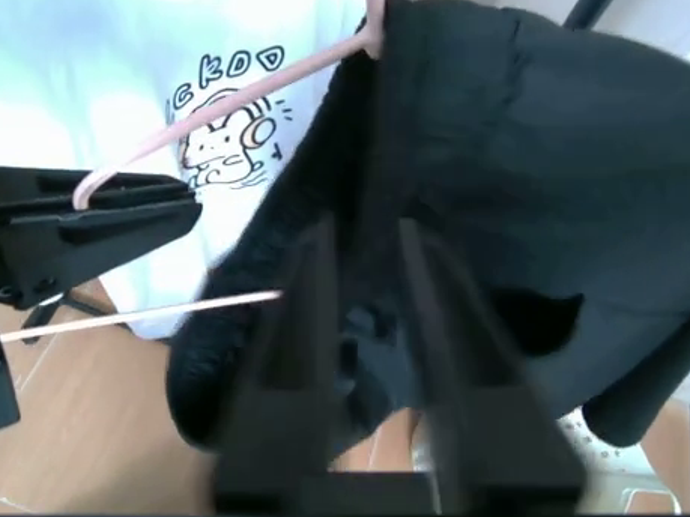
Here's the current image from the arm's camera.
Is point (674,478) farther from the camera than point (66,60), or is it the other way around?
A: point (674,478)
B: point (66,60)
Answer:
A
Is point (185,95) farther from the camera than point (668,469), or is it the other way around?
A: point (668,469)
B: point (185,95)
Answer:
A
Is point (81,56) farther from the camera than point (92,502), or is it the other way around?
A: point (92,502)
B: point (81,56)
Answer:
A
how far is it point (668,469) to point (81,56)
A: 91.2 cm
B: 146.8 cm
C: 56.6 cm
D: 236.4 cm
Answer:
B
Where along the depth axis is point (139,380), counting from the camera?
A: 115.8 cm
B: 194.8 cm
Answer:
A
